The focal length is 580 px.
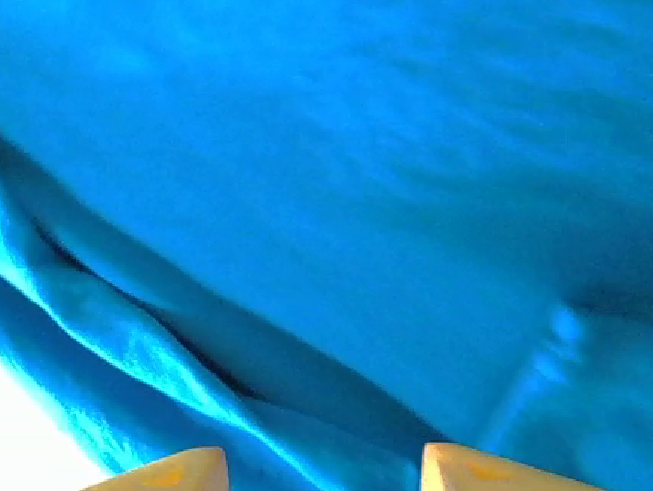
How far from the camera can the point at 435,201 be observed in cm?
15.7

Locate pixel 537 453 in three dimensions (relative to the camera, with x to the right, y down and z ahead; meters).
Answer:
(0.054, 0.053, 0.148)

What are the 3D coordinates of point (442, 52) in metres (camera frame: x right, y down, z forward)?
(0.030, -0.050, 0.153)

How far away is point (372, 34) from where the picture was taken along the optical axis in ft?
0.52

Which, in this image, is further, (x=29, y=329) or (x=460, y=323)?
(x=29, y=329)

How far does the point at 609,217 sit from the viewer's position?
0.14 m

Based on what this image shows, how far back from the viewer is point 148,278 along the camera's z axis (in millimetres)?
192

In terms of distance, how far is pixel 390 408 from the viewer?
0.17 m

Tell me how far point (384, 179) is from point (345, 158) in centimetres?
1.3

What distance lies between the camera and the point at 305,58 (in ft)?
0.55

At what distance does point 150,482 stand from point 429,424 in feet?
0.33

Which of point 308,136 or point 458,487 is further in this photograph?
point 308,136

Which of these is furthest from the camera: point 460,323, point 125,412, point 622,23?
point 125,412

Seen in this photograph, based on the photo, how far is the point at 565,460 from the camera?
0.14 metres

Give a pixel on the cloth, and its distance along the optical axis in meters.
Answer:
[182, 372], 0.174 meters

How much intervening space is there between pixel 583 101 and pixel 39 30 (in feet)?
0.60

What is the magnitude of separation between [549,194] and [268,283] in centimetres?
8.4

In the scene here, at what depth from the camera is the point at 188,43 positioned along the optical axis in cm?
18.3
